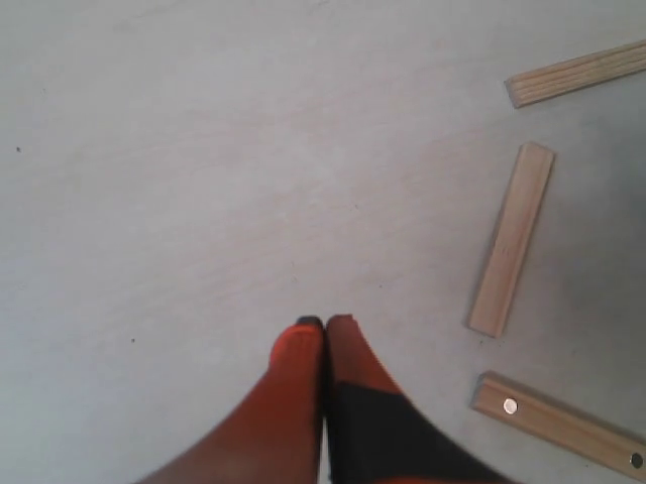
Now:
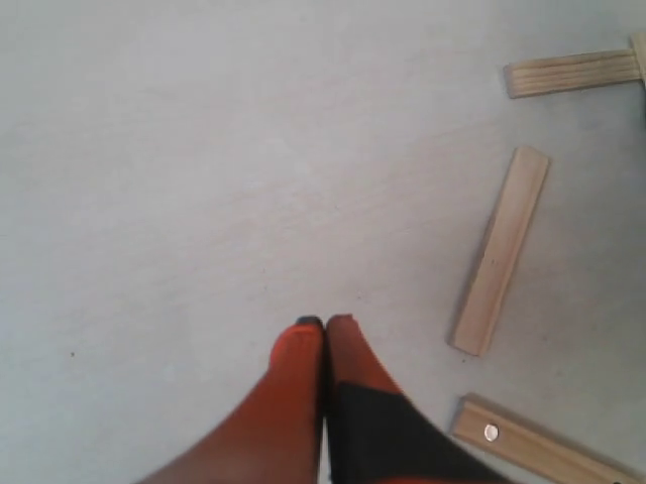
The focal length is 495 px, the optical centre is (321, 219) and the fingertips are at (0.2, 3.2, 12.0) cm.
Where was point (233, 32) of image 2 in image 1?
[260, 58]
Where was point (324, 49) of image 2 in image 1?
[340, 68]
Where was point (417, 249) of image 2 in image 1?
[432, 241]
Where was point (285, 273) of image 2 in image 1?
[311, 266]
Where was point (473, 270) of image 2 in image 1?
[486, 258]
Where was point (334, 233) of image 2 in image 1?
[355, 229]
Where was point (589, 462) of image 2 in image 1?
[609, 434]
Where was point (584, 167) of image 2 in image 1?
[588, 160]
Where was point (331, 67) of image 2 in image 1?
[346, 82]
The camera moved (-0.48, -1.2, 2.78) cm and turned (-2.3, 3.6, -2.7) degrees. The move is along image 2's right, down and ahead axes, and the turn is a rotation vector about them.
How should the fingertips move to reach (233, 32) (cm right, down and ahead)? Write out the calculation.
In image 1: (260, 58)
Lens distortion: small
Corrected for the turn = (260, 58) rotated by (2.3, -3.6, 2.7) degrees = (235, 31)
Parallax in x = 235 - 233 = 2 px, too small to triangulate
Depth ≈ 24.6 cm
Right of the camera = (x - centre x) * depth / focal length = (233 - 321) * 24.6 / 495 = -4.4 cm
Down from the camera = (y - centre y) * depth / focal length = (32 - 219) * 24.6 / 495 = -9.3 cm
Offset = (right, down, depth) - fingertips = (-4.4, -9.3, 24.6) - (0.2, 3.2, 12.0) = (-4.6, -12.5, 12.6) cm
Between the fingers? no
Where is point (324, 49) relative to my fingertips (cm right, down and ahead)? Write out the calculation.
In image 1: (340, 68)
Lens distortion: small
Corrected for the turn = (340, 68) rotated by (2.3, -3.6, 2.7) degrees = (317, 46)
Parallax in x = 317 - 324 = -7 px, too small to triangulate
Depth ≈ 25.6 cm
Right of the camera = (x - centre x) * depth / focal length = (324 - 321) * 25.6 / 495 = 0.2 cm
Down from the camera = (y - centre y) * depth / focal length = (49 - 219) * 25.6 / 495 = -8.8 cm
Offset = (right, down, depth) - fingertips = (0.2, -8.8, 25.6) - (0.2, 3.2, 12.0) = (0.0, -12.0, 13.6) cm
Between the fingers? no
